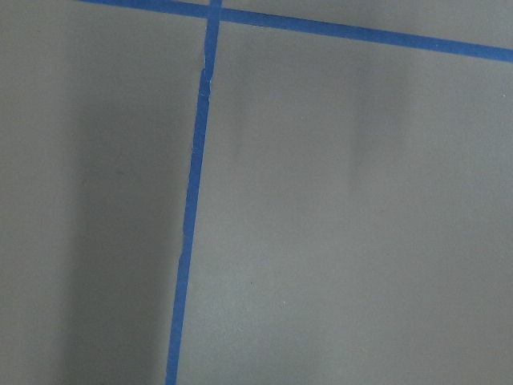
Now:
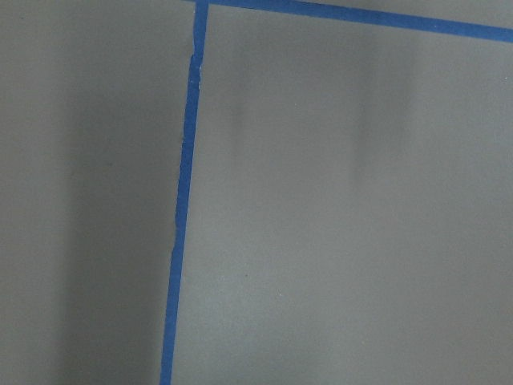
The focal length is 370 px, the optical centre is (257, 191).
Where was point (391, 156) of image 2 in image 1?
[393, 168]
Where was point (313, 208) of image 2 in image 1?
[317, 218]
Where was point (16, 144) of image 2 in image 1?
[29, 152]
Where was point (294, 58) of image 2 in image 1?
[301, 74]
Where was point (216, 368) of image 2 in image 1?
[220, 374]
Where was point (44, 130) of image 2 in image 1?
[57, 139]
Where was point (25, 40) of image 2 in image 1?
[41, 52]
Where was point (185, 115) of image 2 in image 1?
[195, 126]
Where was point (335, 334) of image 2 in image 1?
[337, 342]
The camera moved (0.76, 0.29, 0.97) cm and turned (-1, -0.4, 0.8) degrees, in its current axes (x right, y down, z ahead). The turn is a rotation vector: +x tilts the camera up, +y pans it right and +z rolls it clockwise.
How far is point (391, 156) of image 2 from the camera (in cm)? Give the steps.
Same point in image 1: (393, 168)
Lens distortion: small
With the camera's turn undone = (393, 168) rotated by (1, 0.4, -0.8) degrees = (396, 160)
Disparity in x = 396 - 391 = 5 px, too small to triangulate
Depth by eye ≈ 30.6 cm
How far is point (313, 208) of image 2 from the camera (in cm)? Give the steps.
Same point in image 1: (317, 218)
Lens distortion: small
With the camera's turn undone = (317, 218) rotated by (1, 0.4, -0.8) degrees = (320, 211)
Disparity in x = 320 - 313 = 7 px, too small to triangulate
Depth by eye ≈ 31.2 cm
